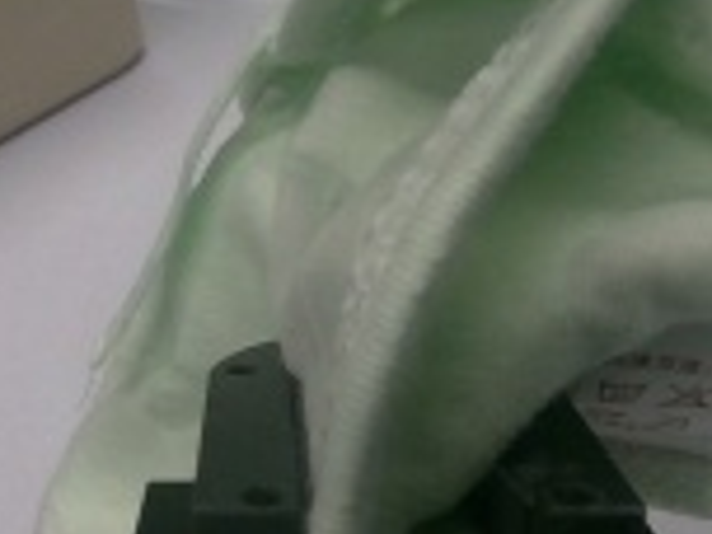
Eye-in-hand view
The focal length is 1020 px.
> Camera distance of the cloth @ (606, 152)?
Its depth is about 8.3 cm.
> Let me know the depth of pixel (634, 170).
About 8.2 cm.
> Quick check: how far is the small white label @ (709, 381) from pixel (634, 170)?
I'd say 3.0 cm.
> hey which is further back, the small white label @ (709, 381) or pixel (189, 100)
Pixel (189, 100), by depth.
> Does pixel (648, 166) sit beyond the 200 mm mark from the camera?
Nope
